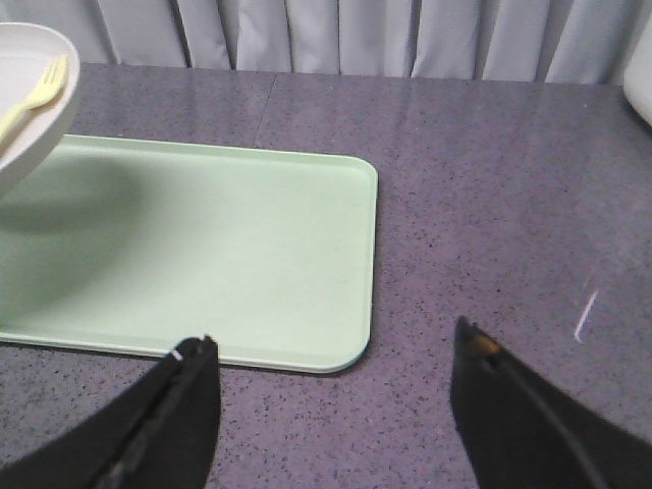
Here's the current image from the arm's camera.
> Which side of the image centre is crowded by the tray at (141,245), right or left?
Left.
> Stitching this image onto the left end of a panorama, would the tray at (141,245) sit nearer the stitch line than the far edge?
No.
